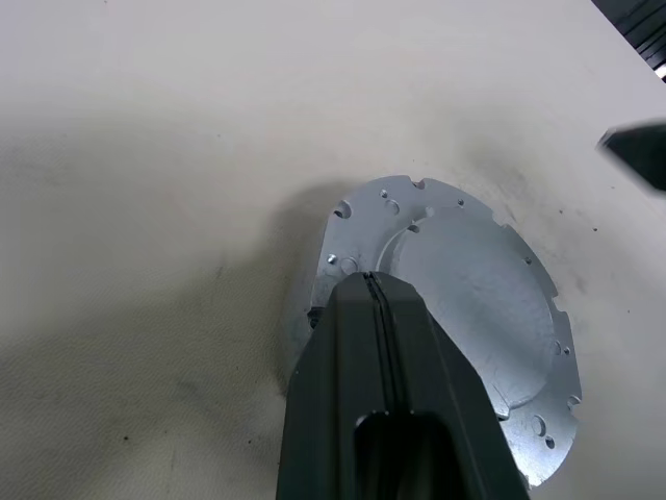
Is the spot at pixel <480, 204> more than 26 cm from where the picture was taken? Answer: no
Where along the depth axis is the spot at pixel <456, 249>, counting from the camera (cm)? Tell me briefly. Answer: Approximately 12.1 cm.
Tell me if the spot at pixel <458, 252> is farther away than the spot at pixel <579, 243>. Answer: no
